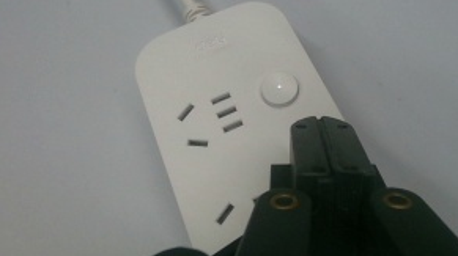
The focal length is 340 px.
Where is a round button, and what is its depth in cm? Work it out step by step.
Location: (280, 87)
Edge pixels: (262, 89), (298, 89)
Size in pixels = 298 - 262 = 36 px
True size: about 1.4 cm
Depth = focal length * true size / size in pixels = 340 * 1.4 / 36 = 13.2 cm
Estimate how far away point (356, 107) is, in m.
0.161
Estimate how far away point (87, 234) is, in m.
0.144
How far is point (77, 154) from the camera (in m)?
0.158
